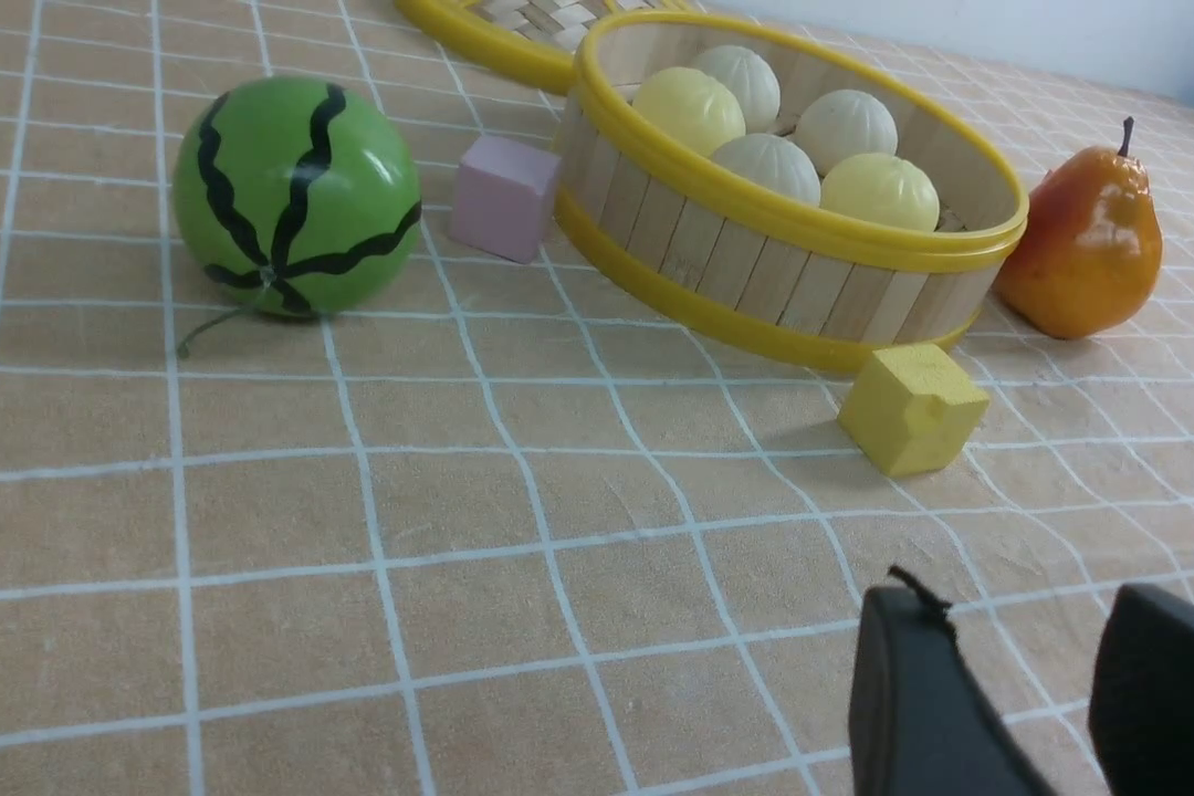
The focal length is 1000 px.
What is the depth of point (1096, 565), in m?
0.361
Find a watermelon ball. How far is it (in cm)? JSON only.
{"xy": [297, 200], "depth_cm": 28.7}
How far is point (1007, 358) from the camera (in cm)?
47.0
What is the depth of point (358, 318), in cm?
34.5
